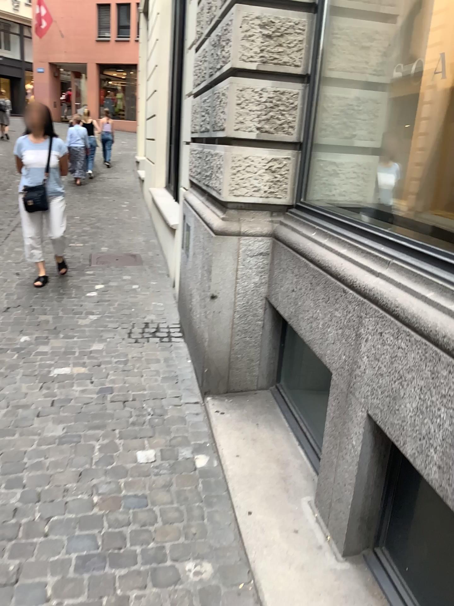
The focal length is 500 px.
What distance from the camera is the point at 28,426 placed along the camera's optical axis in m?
2.56

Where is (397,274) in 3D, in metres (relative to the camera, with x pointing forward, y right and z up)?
(1.54, 0.52, 0.07)

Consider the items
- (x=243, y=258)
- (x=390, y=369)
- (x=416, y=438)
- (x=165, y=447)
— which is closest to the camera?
(x=416, y=438)

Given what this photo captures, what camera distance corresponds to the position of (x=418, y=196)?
3.93 meters

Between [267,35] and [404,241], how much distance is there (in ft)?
4.40

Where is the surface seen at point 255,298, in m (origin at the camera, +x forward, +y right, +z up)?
(2.80, 0.16, -0.01)

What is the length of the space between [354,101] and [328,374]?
4.72 ft

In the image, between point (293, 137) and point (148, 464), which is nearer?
point (148, 464)

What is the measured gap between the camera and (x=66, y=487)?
6.91 ft

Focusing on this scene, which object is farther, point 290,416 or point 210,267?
point 210,267

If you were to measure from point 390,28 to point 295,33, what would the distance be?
555mm

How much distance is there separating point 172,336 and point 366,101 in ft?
7.21

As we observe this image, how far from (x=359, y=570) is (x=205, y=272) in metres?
1.79

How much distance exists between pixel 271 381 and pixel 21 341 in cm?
187

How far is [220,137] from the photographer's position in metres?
2.60

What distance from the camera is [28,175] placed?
4.50 metres

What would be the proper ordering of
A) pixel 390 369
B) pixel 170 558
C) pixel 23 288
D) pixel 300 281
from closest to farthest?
pixel 390 369, pixel 170 558, pixel 300 281, pixel 23 288

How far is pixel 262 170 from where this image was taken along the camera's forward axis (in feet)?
8.60

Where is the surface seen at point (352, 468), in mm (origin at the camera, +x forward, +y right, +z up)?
(1734, 434, -592)

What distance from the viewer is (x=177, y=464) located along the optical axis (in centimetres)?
231

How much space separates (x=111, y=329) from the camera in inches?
157

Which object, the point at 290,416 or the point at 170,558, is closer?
the point at 170,558

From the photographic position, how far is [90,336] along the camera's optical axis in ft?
12.5
